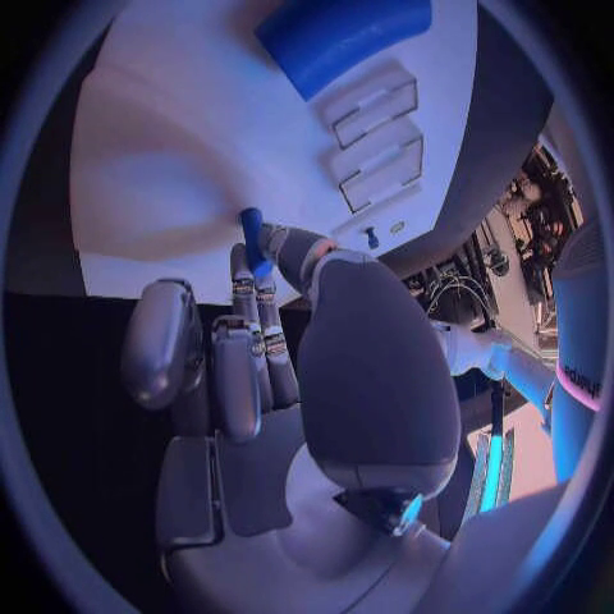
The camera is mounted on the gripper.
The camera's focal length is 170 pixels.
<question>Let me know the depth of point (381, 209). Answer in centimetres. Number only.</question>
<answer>17.1</answer>
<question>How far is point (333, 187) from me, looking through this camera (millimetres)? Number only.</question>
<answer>136</answer>
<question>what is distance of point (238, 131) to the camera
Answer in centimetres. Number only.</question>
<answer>7.3</answer>
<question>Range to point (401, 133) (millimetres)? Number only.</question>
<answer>81</answer>
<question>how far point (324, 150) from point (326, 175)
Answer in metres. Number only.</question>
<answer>0.022</answer>
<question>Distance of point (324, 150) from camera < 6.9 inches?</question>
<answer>yep</answer>
